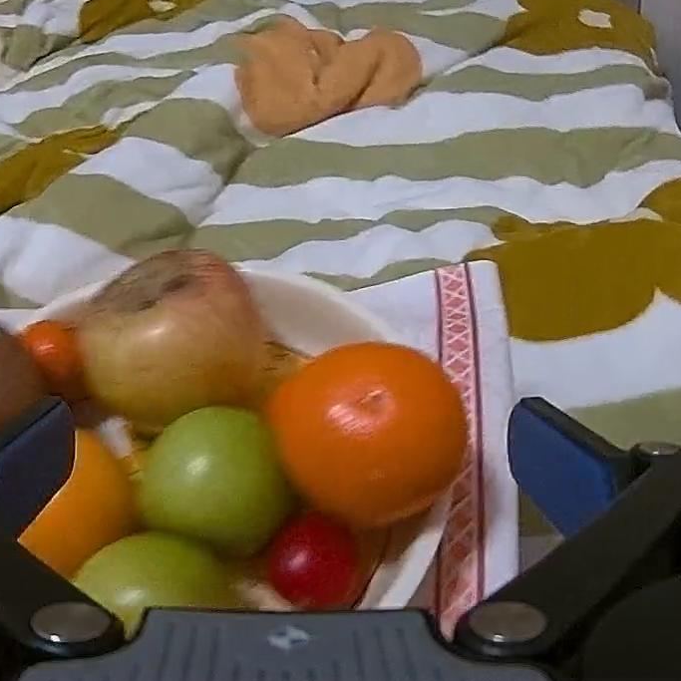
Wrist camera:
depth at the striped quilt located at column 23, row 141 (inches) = 33.6
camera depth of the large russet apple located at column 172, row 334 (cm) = 25.4
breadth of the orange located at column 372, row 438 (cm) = 5.7
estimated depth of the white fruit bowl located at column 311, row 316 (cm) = 30.4
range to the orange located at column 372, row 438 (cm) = 20.8
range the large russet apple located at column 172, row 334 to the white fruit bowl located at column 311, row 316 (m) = 0.070
